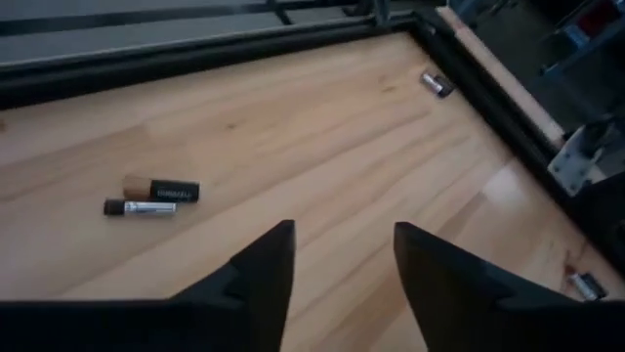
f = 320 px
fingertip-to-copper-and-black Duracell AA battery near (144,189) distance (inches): 6.6
